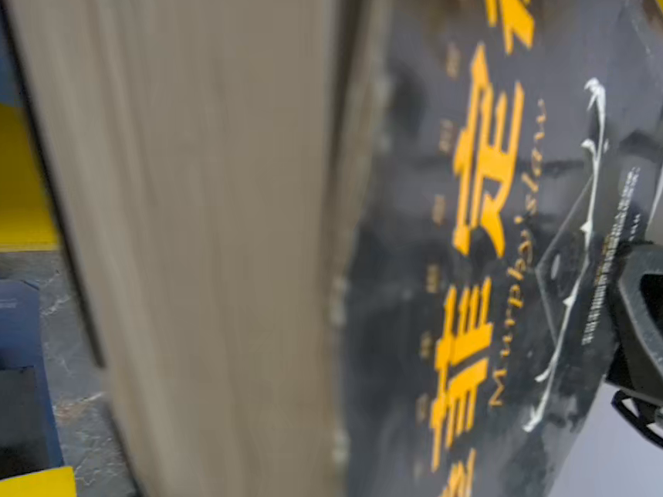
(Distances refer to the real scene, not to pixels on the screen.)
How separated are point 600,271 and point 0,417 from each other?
230 millimetres

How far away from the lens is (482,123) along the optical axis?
65 mm

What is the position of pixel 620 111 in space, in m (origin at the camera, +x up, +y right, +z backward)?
(0.033, 0.077, -0.141)

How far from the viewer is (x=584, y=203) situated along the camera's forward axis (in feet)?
0.389

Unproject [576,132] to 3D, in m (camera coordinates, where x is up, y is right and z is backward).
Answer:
(0.021, 0.049, -0.106)

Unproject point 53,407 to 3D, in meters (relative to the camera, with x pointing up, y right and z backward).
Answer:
(-0.076, -0.139, -0.260)

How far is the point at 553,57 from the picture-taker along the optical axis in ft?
0.282

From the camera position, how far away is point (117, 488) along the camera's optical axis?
27.4 cm

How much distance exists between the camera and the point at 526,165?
8.1 centimetres

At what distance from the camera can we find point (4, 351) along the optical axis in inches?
9.07

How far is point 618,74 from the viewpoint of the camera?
130 mm

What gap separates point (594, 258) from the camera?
0.467ft

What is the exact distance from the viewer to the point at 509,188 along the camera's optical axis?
77 mm
